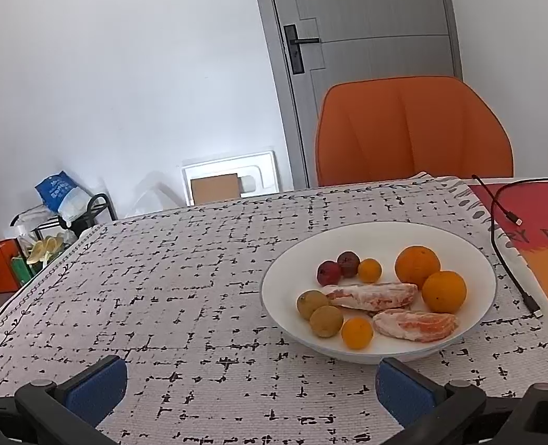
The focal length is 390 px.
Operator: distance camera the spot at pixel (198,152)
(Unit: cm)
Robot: approx. 189.2 cm
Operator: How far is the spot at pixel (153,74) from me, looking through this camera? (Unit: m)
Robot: approx. 1.745 m
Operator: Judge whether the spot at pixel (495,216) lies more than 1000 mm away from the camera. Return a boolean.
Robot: false
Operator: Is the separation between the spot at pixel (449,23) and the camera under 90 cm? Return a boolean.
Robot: false
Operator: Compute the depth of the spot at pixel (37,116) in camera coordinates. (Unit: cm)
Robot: approx. 184.8 cm
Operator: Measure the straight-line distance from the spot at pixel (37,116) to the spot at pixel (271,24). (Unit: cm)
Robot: approx. 135.8 cm
